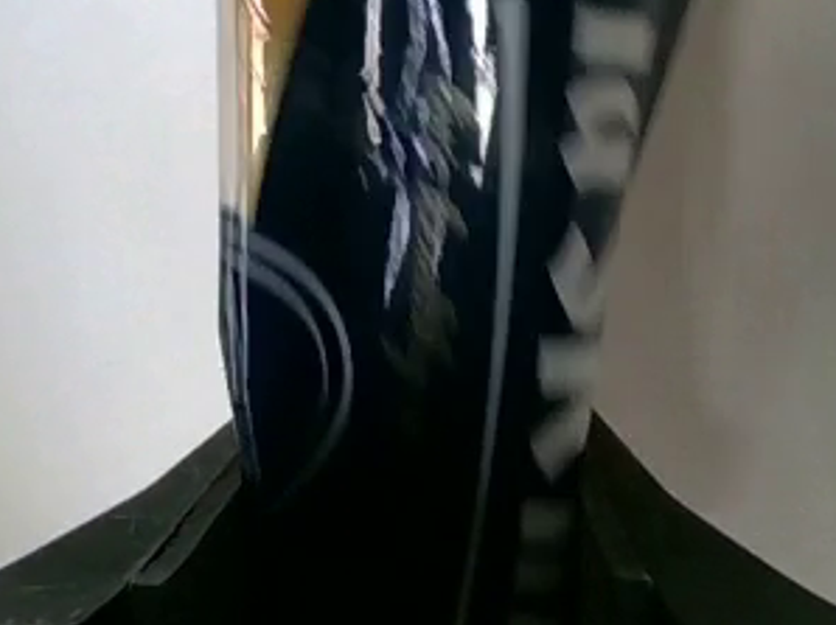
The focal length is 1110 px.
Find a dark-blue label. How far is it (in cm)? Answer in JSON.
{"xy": [413, 276], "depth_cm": 9.5}
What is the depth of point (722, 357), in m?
0.179
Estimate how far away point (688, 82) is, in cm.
16.1
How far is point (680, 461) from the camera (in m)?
0.191
